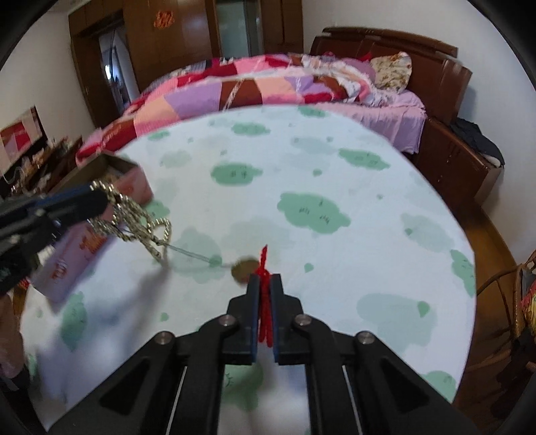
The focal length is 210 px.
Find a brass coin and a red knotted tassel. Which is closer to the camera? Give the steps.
Brass coin: pixel (244, 266), depth ≈ 16.0 cm
Red knotted tassel: pixel (265, 310), depth ≈ 10.7 cm
Depths: 10.7 < 16.0
Closer to the camera: red knotted tassel
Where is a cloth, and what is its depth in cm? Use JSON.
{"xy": [361, 239], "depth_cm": 16.2}
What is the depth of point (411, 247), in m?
0.147
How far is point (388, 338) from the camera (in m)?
0.105
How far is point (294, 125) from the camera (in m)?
0.301
